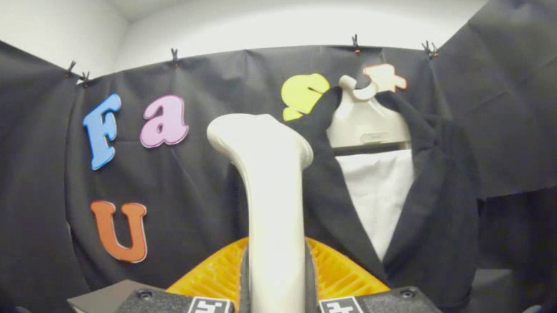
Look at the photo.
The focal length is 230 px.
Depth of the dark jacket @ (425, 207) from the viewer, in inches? 10.2 inches.
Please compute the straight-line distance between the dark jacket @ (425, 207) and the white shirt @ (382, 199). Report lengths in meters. 0.065 meters.
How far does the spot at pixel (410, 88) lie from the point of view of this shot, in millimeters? 822 millimeters.
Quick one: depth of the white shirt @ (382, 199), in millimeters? 296 millimeters.
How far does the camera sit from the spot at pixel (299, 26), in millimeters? 910 millimeters.
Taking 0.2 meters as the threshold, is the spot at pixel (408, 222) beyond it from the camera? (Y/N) Y.
